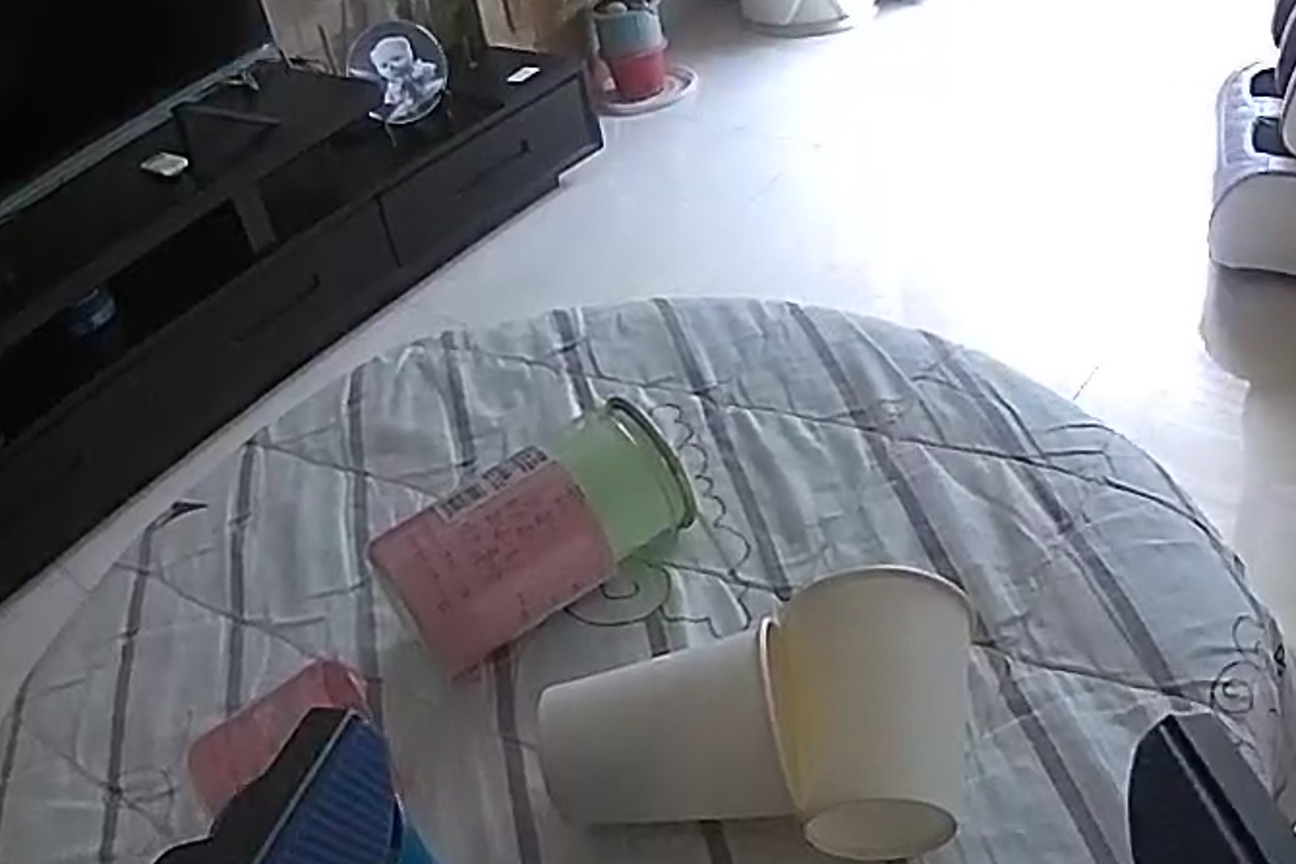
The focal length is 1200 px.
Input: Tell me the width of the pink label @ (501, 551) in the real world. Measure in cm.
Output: 8.6 cm
